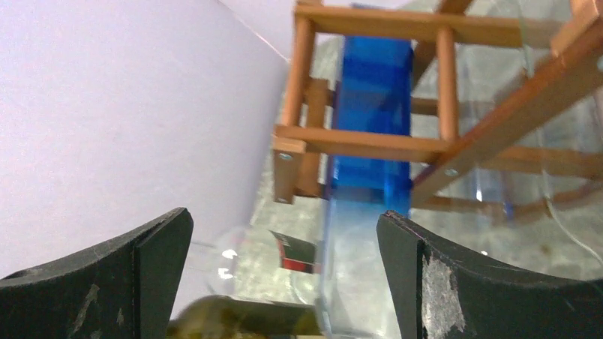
Which way is the bottle at (228, 328), left or right of the gripper jaws?
a) right b) left
b
How far off is the bottle at (228, 328) from whoever took this picture?
a) 10.3 inches b) 5.9 inches
a
